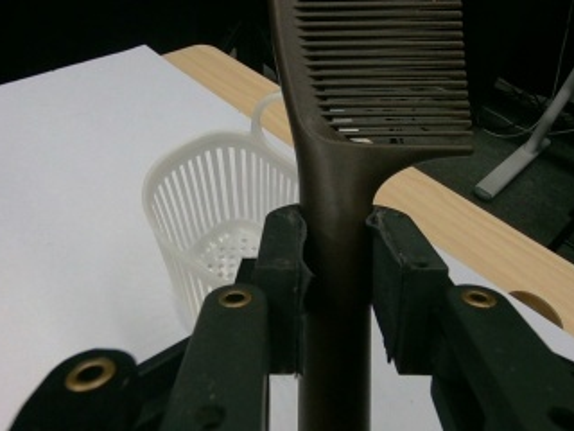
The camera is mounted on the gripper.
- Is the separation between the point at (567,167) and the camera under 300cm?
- Yes
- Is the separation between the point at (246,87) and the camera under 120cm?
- Yes
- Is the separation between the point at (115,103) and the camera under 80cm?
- Yes
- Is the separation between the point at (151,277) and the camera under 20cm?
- No
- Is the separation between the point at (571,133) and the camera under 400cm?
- Yes
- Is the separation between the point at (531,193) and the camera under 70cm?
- No
